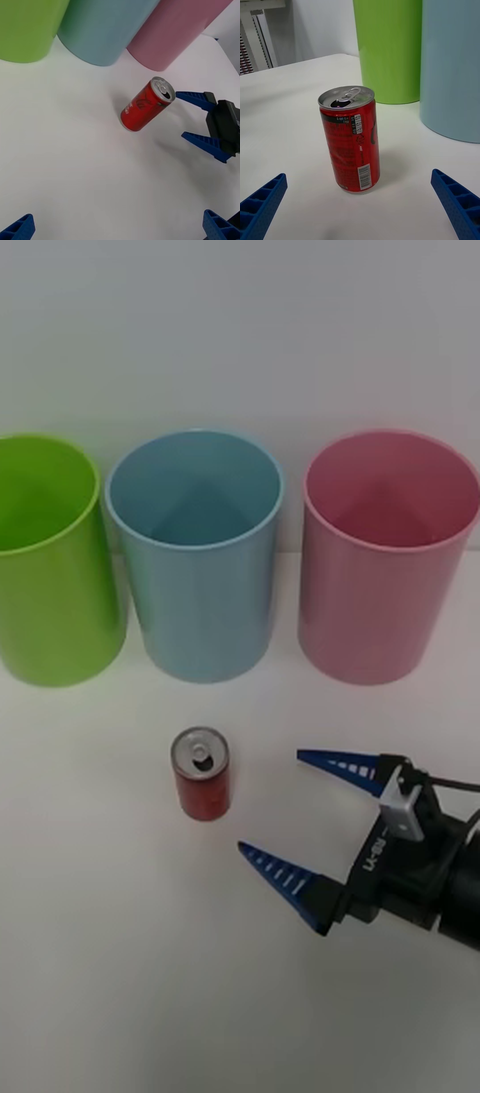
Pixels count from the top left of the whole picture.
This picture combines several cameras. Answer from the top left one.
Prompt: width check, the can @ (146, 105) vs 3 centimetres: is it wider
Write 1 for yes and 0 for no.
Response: 1

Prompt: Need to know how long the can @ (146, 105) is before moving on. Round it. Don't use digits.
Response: eleven centimetres

